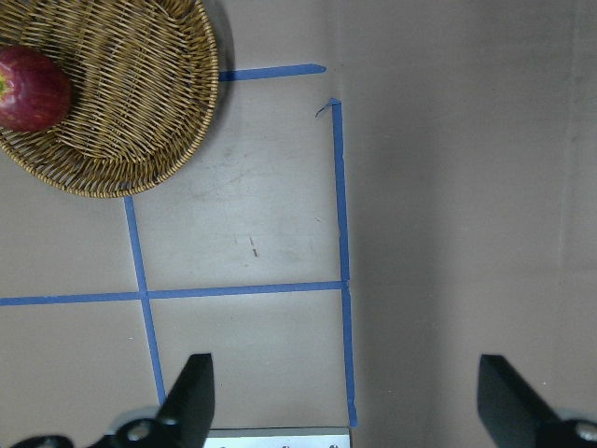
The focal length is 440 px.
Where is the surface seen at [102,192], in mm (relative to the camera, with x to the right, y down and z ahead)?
(-212, -32, 451)

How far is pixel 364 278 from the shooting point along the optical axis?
0.502 m

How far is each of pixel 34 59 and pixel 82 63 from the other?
0.055m

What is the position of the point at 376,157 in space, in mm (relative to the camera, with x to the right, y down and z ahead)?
(74, -71, 465)

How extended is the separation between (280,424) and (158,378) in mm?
167

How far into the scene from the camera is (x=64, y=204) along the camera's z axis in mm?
494

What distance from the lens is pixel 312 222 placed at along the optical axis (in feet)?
1.599

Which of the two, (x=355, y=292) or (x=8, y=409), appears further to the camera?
(x=8, y=409)

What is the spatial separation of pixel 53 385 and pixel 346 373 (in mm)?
379

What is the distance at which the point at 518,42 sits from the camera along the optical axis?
0.428 metres

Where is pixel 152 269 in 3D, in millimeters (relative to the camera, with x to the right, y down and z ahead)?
(-181, 54, 511)

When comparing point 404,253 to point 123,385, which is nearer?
point 404,253

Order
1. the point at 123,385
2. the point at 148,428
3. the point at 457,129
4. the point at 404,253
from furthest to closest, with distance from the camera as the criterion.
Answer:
the point at 123,385 → the point at 404,253 → the point at 457,129 → the point at 148,428

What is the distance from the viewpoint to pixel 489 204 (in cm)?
47.2

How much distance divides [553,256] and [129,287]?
490mm

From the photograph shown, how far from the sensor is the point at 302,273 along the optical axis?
50.4cm

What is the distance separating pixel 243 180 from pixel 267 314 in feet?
0.532

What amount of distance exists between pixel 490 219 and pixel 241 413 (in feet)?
1.273

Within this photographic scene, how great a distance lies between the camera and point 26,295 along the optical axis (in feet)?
1.732

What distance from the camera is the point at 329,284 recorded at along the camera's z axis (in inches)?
19.90

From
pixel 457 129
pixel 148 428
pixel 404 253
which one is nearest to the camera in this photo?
pixel 148 428

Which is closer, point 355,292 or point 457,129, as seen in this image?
point 457,129

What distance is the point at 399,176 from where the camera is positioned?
469mm
